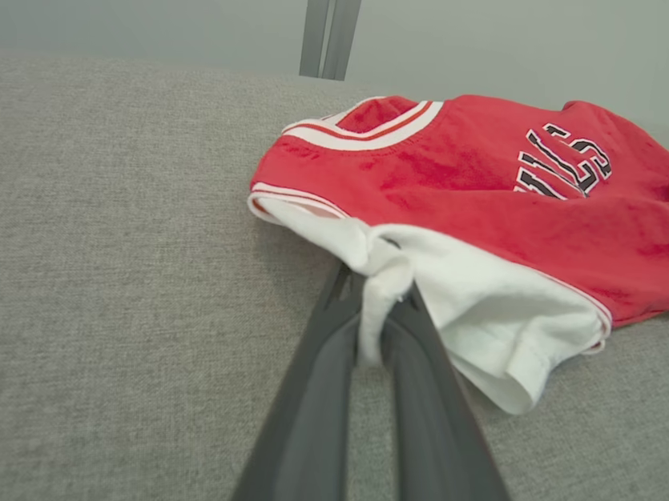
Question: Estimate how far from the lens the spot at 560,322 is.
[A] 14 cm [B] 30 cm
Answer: [A]

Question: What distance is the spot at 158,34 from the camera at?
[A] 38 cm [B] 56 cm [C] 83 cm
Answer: [B]

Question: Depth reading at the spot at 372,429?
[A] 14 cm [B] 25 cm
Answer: [A]

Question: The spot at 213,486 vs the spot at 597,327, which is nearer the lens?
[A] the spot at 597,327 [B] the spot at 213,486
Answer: [B]

